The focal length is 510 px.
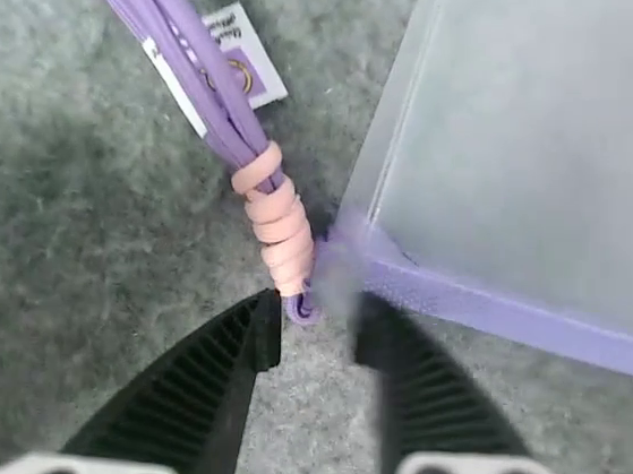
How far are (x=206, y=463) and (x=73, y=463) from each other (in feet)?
0.064

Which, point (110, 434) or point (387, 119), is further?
point (387, 119)

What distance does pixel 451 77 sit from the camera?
145 mm

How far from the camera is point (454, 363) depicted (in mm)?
105

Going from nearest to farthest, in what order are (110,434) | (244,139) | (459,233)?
1. (110,434)
2. (244,139)
3. (459,233)

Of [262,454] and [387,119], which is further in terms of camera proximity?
[262,454]

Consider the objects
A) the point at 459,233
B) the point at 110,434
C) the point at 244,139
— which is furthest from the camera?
the point at 459,233

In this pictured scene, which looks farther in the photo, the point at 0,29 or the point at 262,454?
the point at 262,454

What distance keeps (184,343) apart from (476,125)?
0.101 metres

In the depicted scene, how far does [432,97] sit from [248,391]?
95 millimetres

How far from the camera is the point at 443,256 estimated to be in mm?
156

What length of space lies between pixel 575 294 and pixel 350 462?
3.53 inches

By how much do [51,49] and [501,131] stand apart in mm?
131

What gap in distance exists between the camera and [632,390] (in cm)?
16.5

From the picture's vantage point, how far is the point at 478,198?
0.152 m

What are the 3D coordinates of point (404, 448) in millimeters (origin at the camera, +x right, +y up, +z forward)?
(14, -34, 83)

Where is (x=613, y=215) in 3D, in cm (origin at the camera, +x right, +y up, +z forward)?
(8.9, 0.6, 15.3)

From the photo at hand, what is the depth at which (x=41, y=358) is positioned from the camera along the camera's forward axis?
6.42 inches

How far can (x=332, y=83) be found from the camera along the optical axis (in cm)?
14.6

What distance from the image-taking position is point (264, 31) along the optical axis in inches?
5.65

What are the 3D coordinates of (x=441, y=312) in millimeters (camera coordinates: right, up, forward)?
(39, -24, 159)

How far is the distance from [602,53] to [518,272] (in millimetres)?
67

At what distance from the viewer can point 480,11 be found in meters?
0.142
